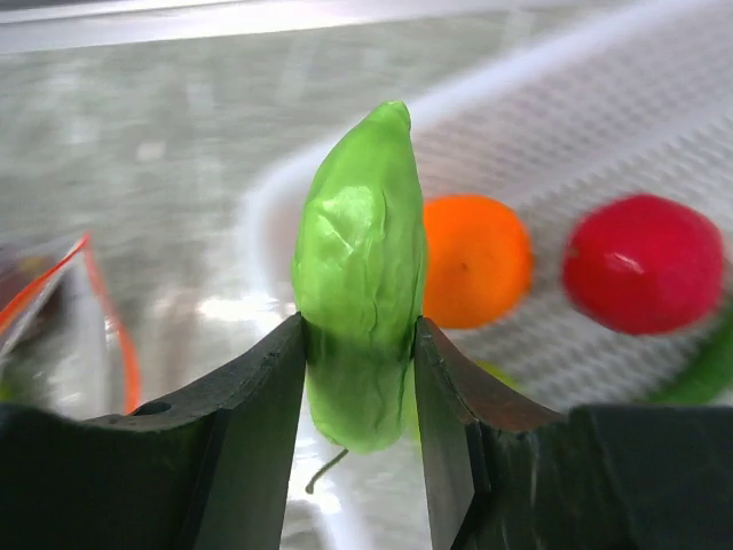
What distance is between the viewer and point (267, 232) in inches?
12.58

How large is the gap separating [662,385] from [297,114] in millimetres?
300

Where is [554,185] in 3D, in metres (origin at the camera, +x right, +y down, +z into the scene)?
(0.114, -0.056, 0.286)

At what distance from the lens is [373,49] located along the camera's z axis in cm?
32.2

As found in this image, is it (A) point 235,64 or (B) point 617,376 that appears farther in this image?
(A) point 235,64

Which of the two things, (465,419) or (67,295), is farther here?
(67,295)

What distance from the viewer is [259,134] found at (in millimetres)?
329

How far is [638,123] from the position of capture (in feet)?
0.893

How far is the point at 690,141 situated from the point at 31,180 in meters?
0.479

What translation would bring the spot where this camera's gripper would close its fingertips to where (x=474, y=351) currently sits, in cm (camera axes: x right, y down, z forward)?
(6.9, 3.2, 13.9)

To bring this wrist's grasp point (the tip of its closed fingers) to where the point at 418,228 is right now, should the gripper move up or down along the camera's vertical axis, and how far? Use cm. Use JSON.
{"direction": "up", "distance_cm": 3.1}

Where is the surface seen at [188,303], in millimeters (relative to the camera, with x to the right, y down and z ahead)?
(-136, 22, 326)

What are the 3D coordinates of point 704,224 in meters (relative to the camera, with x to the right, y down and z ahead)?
(0.162, -0.024, 0.219)

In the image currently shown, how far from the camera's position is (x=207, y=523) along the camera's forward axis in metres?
0.066

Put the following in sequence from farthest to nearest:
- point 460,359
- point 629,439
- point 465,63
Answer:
1. point 465,63
2. point 460,359
3. point 629,439

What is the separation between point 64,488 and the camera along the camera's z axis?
0.038 metres

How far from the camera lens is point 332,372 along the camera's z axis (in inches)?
5.61

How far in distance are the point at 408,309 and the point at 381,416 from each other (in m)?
0.039

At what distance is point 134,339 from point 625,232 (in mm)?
329

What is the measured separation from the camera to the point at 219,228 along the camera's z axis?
0.328m

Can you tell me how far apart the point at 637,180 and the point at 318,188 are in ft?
0.788

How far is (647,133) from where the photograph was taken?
0.279 meters

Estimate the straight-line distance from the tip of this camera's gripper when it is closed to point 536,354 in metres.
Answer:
0.173

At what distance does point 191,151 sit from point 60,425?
13.21 inches

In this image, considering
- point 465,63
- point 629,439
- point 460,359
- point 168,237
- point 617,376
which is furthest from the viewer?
point 168,237

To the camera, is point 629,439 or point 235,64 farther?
point 235,64

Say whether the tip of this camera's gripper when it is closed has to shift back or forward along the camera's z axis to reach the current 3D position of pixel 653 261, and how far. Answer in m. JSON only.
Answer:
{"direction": "forward", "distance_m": 0.067}
